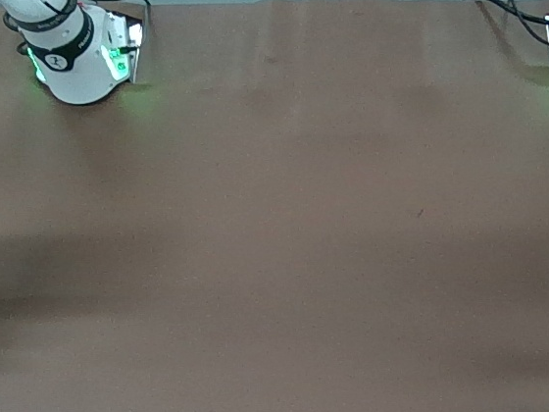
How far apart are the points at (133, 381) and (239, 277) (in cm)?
25.5
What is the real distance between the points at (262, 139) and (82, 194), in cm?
35.7
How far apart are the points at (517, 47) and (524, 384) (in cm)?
71.0
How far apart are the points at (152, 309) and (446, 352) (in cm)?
52.0
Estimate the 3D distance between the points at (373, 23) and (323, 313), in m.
0.642
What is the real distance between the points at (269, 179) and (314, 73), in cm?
25.0
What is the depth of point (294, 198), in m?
1.211
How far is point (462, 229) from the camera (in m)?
1.180
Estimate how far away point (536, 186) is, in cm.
120.9
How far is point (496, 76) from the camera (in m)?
1.303
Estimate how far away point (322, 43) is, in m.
1.332
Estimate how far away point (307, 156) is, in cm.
123.9
